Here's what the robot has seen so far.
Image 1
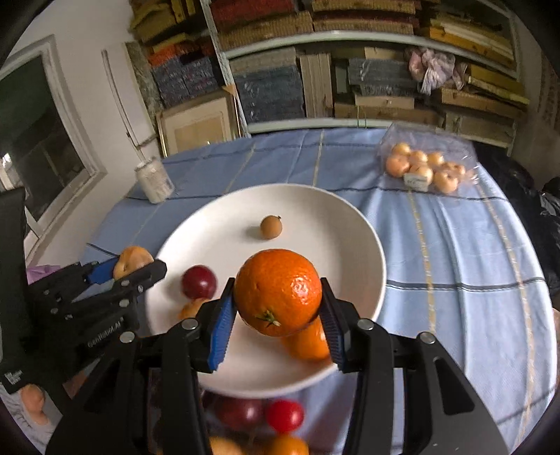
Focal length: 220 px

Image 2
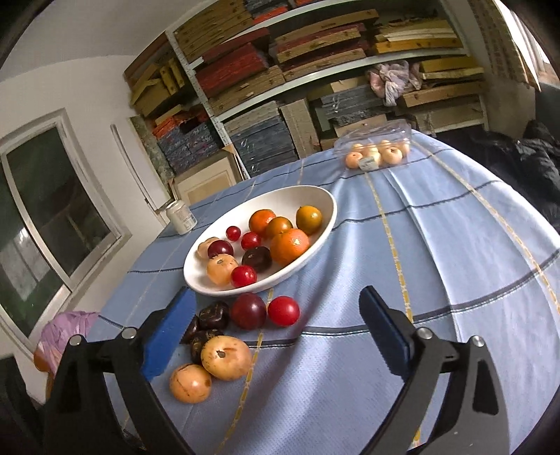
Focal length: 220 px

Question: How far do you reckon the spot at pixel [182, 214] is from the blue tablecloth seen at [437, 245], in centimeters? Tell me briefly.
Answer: They're about 57.2 centimeters apart.

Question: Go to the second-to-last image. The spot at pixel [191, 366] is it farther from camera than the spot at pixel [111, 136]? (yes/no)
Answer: No

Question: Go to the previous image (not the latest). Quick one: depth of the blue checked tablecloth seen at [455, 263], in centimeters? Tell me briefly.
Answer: The blue checked tablecloth seen at [455, 263] sits about 19.0 centimeters away.

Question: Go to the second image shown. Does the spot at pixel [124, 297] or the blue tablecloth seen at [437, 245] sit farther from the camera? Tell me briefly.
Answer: Probably the spot at pixel [124, 297].

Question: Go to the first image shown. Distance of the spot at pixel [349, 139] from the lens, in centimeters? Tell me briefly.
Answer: Approximately 43.3 centimeters.

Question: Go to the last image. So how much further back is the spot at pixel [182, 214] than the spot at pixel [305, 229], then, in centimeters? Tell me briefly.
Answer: 25.8 centimeters more distance.

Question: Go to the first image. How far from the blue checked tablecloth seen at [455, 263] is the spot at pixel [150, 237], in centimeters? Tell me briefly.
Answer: Roughly 47.3 centimeters in a straight line.

